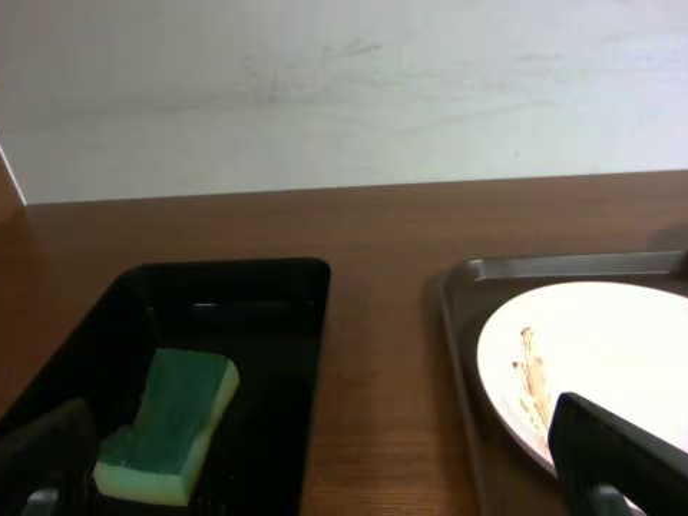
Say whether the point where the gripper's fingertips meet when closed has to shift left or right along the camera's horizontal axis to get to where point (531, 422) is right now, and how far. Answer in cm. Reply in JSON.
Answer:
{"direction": "right", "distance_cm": 11.7}

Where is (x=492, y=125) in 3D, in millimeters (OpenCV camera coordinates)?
(181, -162, 576)

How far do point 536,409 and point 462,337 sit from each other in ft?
0.257

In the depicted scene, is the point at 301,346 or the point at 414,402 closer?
the point at 414,402

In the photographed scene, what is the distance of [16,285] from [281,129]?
1.160 ft

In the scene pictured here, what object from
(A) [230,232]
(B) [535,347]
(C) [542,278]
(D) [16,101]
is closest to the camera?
(B) [535,347]

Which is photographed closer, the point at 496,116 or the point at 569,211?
the point at 569,211

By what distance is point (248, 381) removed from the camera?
1.095 ft

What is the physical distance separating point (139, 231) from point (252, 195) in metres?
0.153

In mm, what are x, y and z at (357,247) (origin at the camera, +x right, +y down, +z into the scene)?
(14, -11, 487)

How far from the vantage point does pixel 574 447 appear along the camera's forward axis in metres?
0.089

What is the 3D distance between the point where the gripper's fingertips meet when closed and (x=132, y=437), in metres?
0.217

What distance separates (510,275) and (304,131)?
1.059 ft

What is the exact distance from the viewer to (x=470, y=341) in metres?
0.351

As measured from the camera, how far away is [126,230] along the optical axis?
575 mm

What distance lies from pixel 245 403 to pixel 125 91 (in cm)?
46.9

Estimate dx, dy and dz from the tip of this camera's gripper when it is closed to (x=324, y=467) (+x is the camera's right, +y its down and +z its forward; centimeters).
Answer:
(-0.7, 8.9, 17.6)

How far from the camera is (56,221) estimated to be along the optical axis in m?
0.618

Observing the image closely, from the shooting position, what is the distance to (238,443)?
290mm

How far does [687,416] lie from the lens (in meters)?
0.280

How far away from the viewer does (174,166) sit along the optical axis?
636 millimetres

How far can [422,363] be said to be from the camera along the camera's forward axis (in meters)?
0.339

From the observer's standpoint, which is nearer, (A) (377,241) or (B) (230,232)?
(A) (377,241)

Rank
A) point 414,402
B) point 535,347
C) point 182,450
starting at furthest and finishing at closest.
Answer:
point 535,347 > point 414,402 > point 182,450

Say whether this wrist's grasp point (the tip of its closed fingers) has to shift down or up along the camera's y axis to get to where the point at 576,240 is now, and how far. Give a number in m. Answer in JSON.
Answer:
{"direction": "up", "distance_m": 0.051}

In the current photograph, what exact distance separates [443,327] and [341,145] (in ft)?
1.045

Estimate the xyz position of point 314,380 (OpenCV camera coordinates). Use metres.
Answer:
(-0.021, 0.087, 0.329)
